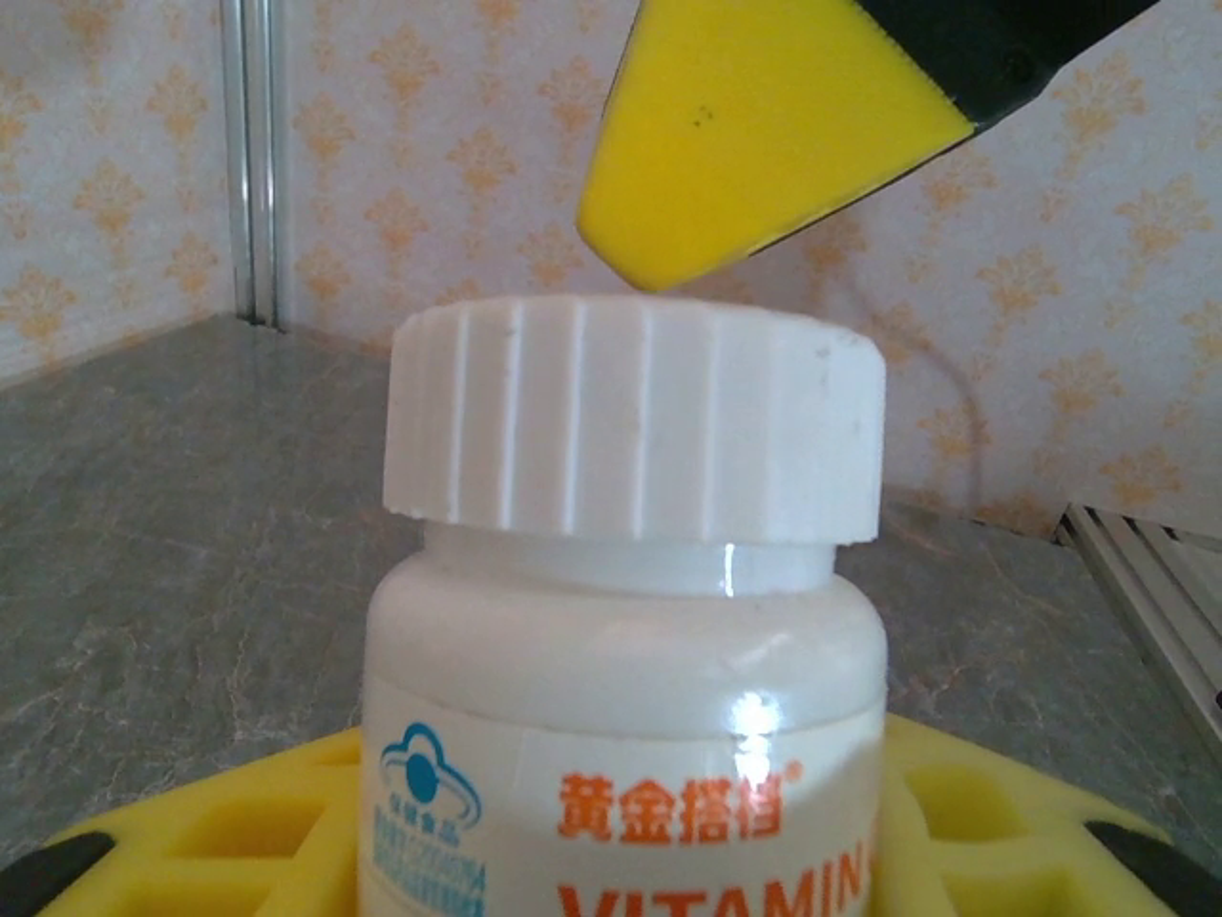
Quick check: width of the ribbed cap located at [554, 415]?
1.6 cm
Guess the length of the ribbed cap located at [554, 415].
3.9 cm
I need the actual distance from the ribbed cap located at [554, 415] to the white bottle located at [625, 667], not the on-screen one.
1.8 cm
